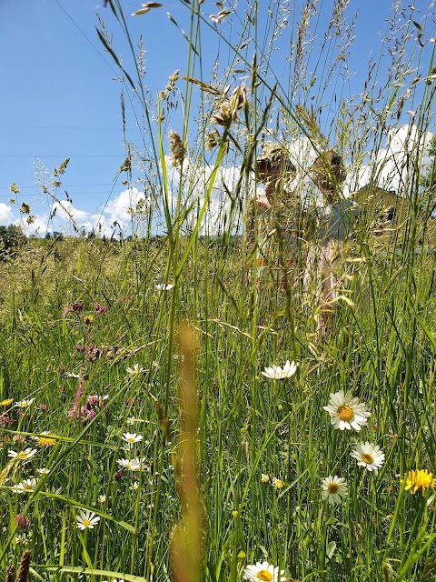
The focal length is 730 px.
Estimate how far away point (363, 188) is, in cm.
108.3
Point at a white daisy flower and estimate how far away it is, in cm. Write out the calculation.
Pixel: (347, 411)
Edges: (329, 400), (365, 423)
Size in pixels = sqrt((365 - 329)^2 + (423 - 400)^2) = 43 px
Physical size: about 4.3 cm
Distance from the camera = focal length * physical size / size in pixels = 730 * 4.3 / 43 = 73.0 cm
